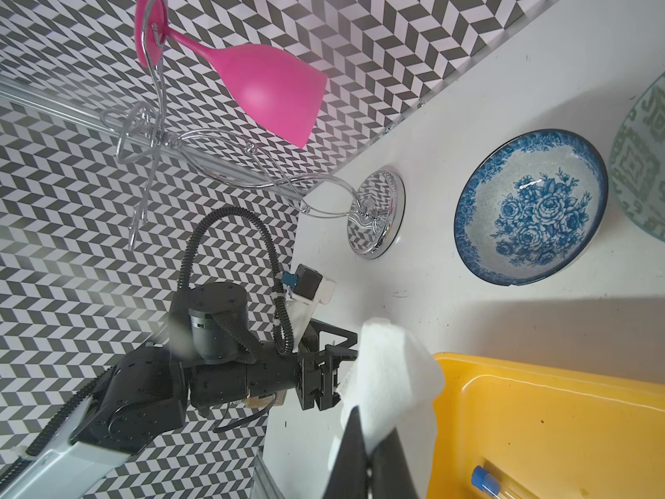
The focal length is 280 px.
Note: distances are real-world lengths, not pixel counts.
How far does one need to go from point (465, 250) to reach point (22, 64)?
30.44 inches

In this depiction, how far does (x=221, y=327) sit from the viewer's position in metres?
0.28

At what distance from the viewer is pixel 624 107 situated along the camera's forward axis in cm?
20.9

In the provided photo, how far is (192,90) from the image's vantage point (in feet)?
1.75

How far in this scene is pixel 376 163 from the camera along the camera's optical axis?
0.52 meters

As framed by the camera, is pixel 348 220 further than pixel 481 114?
Yes

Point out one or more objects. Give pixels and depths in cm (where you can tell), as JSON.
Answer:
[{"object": "white tissue", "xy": [391, 371]}, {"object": "blue floral bowl", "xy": [532, 207], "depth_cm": 24.3}]

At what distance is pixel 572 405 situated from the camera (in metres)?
0.19

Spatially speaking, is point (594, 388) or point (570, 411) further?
point (570, 411)

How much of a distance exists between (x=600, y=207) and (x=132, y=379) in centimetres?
40.3

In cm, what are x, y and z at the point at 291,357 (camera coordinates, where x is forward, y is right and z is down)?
(32.3, -4.6, 11.8)

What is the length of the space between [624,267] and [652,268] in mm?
14

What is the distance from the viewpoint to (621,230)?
7.56 inches

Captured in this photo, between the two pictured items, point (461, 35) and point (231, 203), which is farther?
point (231, 203)

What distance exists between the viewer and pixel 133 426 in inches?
10.36

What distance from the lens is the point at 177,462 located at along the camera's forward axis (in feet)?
2.36

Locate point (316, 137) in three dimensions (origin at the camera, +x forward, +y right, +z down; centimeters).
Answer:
(59.7, -2.9, -21.7)

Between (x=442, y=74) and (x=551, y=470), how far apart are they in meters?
0.45
